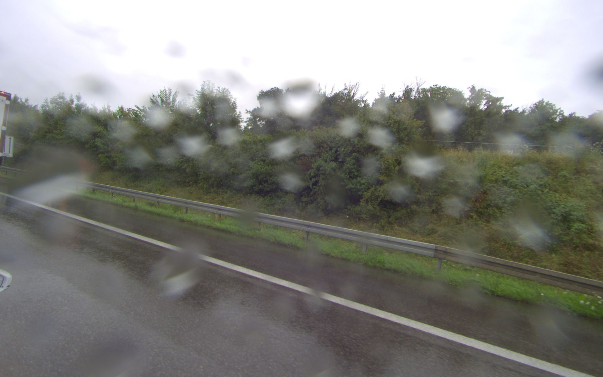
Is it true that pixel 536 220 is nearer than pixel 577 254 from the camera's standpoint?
No

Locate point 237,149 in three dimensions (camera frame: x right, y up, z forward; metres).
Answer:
(-3.48, 2.46, 16.59)

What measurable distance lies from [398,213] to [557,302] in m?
6.19

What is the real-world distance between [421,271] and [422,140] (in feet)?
22.3

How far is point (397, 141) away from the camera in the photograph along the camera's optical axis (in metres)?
13.4

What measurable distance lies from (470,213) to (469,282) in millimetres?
5146

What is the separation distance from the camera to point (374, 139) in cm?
1274

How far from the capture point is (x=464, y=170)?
11798 mm

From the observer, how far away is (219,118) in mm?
18938

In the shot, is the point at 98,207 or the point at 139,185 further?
the point at 139,185

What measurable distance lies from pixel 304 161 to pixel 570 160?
37.8 ft

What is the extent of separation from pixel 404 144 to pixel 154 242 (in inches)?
636

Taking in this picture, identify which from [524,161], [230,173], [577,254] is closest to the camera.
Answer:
[577,254]

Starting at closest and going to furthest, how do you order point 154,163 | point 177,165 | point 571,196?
point 571,196
point 177,165
point 154,163

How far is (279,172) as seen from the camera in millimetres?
14723

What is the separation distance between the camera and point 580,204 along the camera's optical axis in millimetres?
9959

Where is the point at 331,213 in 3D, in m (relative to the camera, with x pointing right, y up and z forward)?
(1.27, -0.70, 13.56)

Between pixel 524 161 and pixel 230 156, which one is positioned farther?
pixel 230 156

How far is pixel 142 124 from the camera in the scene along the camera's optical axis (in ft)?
76.4

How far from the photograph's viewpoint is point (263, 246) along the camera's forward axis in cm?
1030

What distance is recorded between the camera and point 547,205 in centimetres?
1059

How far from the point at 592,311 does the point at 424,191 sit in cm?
699

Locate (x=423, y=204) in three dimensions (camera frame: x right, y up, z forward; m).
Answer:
(4.81, -0.28, 12.39)
